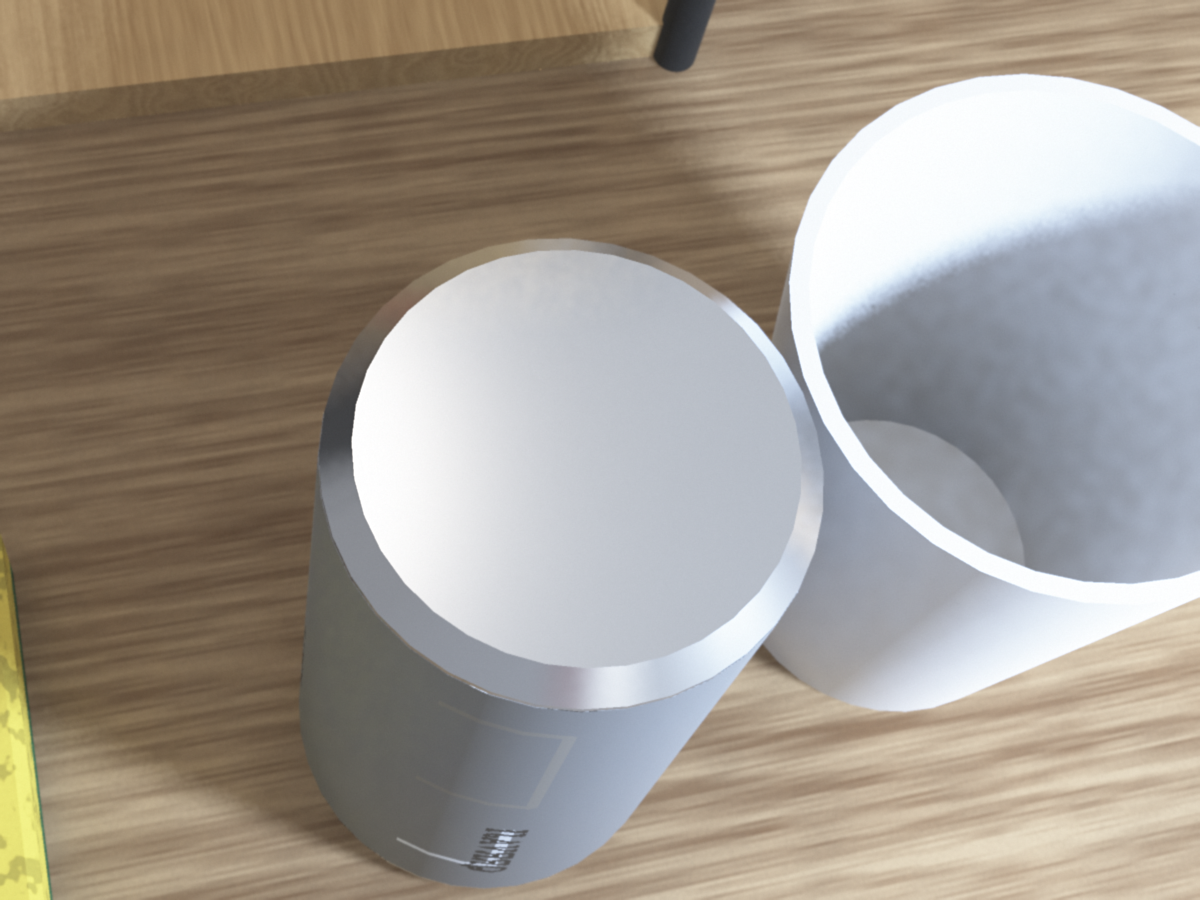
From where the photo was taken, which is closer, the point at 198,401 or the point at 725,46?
the point at 198,401

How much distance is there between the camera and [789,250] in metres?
0.41

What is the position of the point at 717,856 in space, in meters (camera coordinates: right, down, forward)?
(0.021, 0.074, 0.359)

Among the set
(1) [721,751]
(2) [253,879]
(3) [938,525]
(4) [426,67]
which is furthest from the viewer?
(4) [426,67]

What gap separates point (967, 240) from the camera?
1.132 ft

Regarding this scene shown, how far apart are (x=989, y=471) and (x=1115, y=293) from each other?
6.0 cm

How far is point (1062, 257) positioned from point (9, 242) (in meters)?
0.20

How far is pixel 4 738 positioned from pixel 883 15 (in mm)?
246

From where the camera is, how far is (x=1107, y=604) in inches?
10.99

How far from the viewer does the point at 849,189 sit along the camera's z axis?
1.008 feet

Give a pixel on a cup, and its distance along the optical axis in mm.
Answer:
(995, 386), 377 mm

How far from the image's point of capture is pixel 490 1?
0.41 metres

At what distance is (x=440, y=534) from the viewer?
0.803 feet

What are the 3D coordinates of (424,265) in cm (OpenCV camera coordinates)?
(-3.5, -3.7, 39.8)

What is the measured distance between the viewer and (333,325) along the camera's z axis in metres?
0.39

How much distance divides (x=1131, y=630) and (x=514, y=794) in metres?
0.16

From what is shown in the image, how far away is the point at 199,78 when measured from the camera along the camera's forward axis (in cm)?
39.3

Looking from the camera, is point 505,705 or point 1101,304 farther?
point 1101,304
